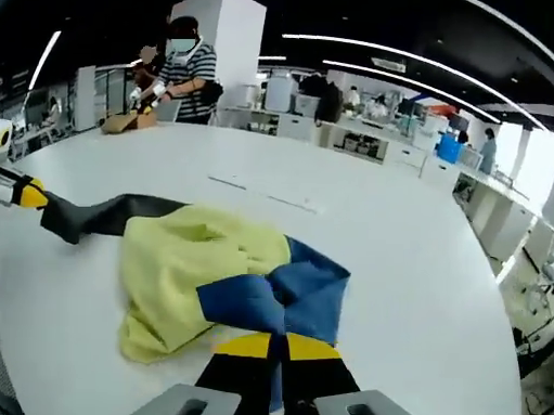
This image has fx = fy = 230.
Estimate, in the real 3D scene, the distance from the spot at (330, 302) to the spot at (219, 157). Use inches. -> approx. 23 in
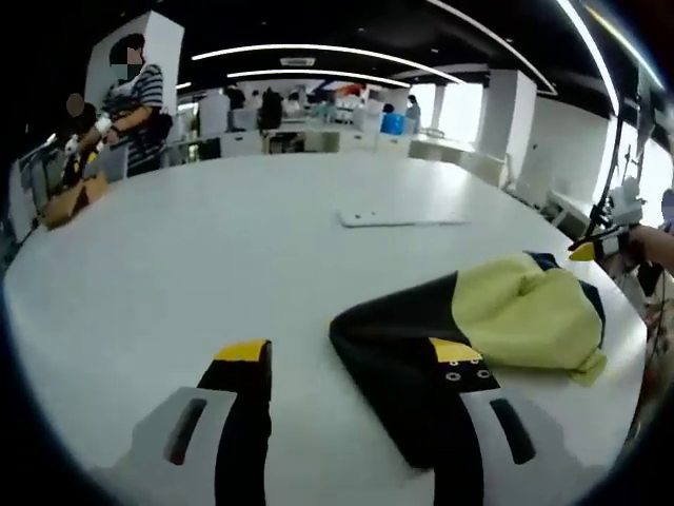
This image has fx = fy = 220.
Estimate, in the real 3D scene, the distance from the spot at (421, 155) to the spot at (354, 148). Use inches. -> approx. 38 in
